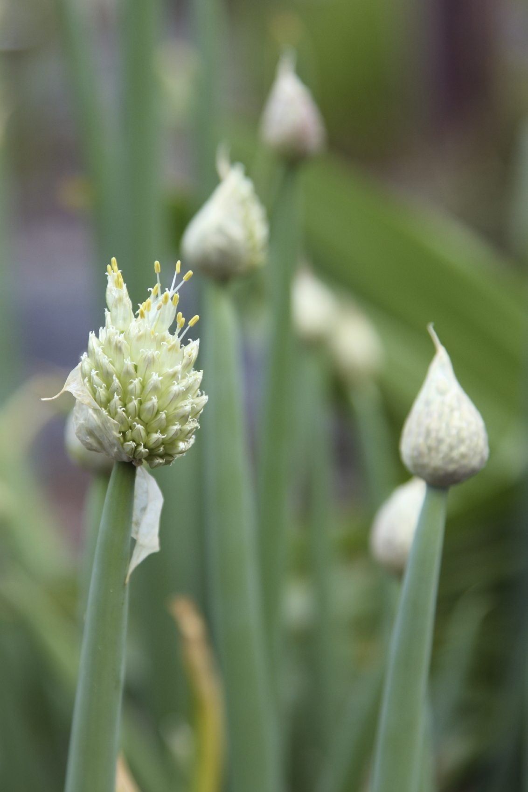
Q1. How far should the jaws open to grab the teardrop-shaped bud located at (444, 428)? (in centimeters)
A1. 1.9 cm

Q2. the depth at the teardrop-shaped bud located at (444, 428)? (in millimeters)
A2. 306 mm

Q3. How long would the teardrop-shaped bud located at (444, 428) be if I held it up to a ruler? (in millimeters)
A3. 37 mm

